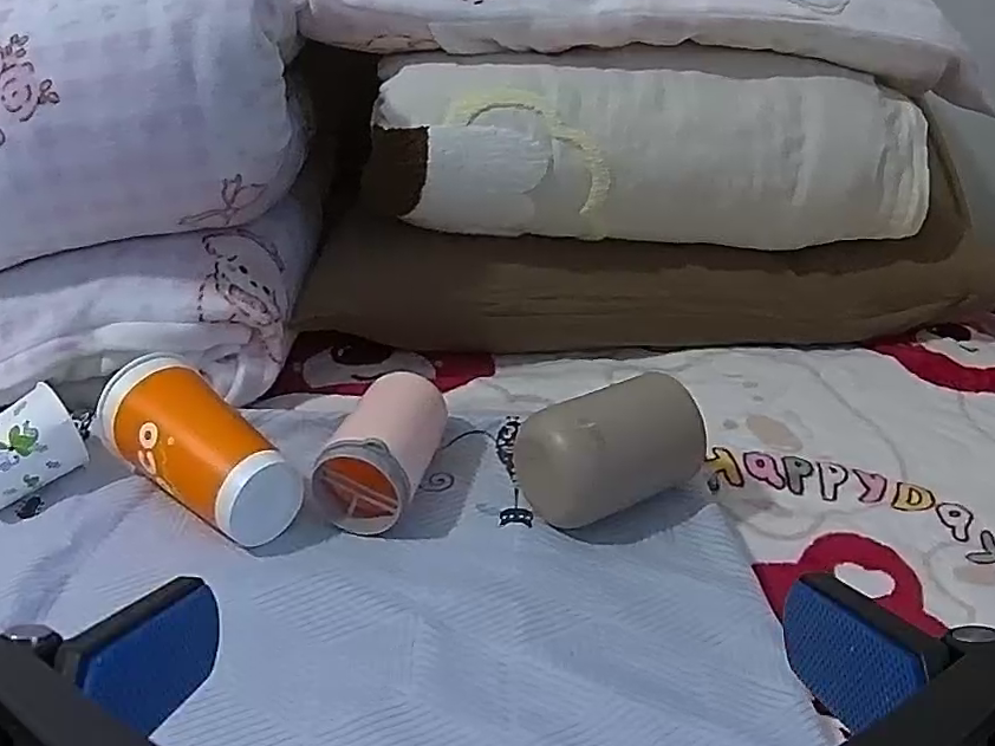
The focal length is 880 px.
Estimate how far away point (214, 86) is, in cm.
54.9
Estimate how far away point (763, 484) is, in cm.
62.2
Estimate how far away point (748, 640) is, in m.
0.457
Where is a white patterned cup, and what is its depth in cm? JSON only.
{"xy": [25, 447], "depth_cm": 52.2}
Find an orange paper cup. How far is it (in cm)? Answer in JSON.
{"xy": [163, 420], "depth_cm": 52.1}
